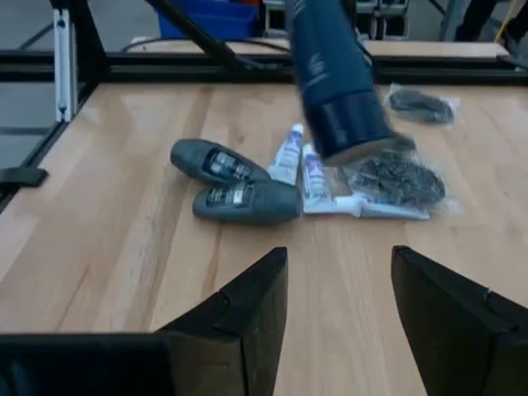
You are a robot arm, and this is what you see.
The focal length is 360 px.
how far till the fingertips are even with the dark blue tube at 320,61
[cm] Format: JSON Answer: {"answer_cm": 6.9}
